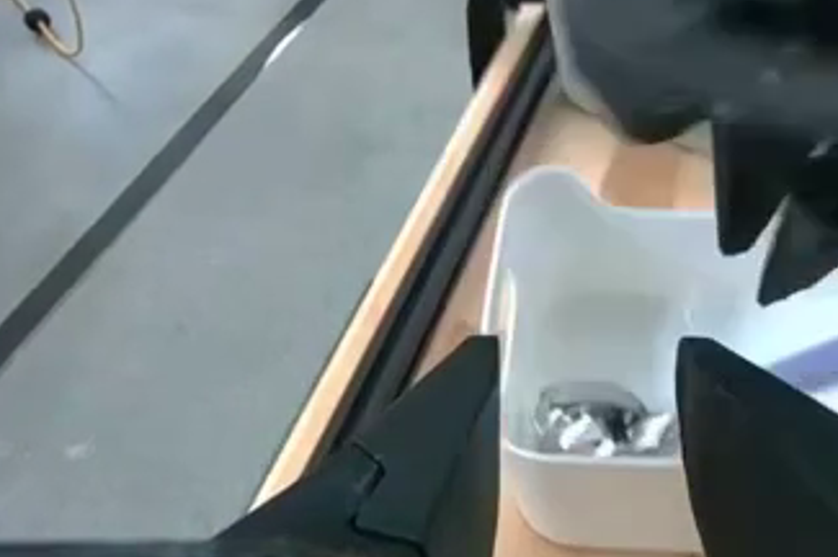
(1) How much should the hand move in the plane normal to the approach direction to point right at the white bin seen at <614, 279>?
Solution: 34 millimeters right, 97 millimeters down.
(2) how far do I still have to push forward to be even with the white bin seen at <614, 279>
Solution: ~250 millimeters.
